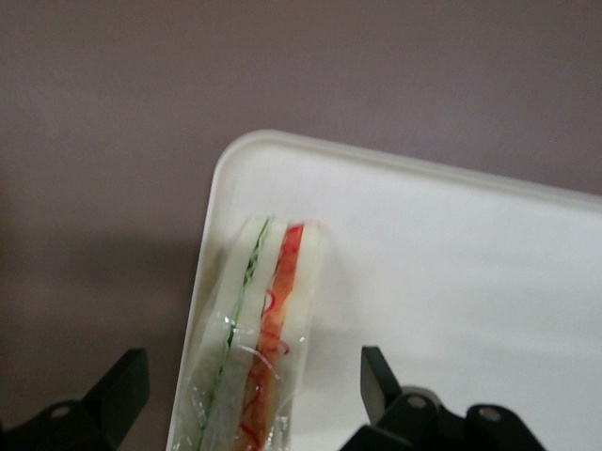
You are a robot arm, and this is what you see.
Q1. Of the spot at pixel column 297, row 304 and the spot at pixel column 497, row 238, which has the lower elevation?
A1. spot at pixel column 497, row 238

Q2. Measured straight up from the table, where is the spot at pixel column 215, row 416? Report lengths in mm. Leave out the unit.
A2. 67

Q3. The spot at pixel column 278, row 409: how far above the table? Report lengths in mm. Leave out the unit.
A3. 61

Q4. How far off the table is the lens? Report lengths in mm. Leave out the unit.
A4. 246

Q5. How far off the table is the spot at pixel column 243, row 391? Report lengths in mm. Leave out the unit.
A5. 64

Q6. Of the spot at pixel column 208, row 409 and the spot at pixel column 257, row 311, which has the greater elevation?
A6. spot at pixel column 208, row 409

